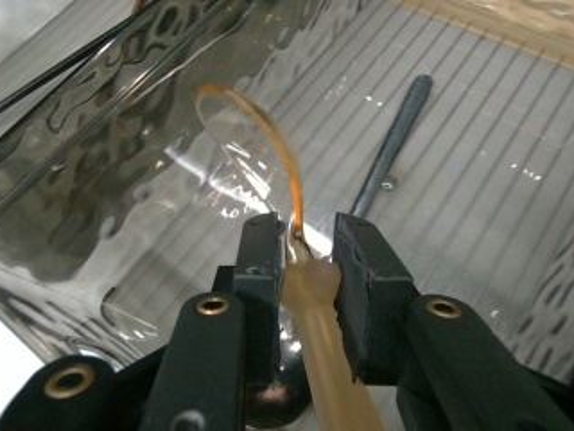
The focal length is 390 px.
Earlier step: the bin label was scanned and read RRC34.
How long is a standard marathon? A standard marathon is about 42.2 kilometres long.
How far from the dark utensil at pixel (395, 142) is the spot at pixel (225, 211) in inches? 3.5 in.
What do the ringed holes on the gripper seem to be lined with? They seem to be lined with a brass-coloured metal.
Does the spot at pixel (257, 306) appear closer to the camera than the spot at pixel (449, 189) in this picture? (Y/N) Y.
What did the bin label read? RRC34
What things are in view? A black gripper, a translucent tan handle, a curved orange edge, a dark rod, a rounded shiny piece and a shiny container with a ridged base are in view.
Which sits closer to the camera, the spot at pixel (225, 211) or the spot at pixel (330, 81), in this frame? The spot at pixel (225, 211).
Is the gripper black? Yes, the gripper is black.
